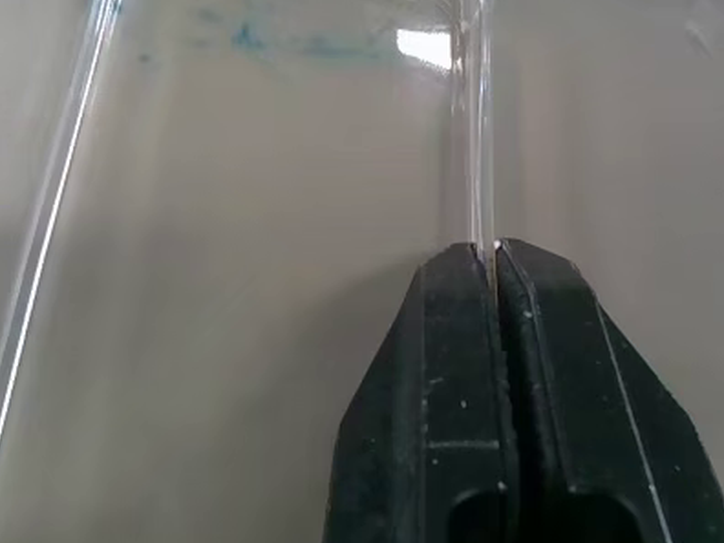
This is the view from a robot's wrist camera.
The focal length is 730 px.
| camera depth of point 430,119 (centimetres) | 11.3 |
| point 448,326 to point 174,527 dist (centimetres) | 4.0 |
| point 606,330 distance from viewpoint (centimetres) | 7.1 |
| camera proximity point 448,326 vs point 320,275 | point 448,326 |
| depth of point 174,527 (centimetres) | 8.6 |
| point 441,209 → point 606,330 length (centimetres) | 4.2 |
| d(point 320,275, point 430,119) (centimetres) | 3.2 |
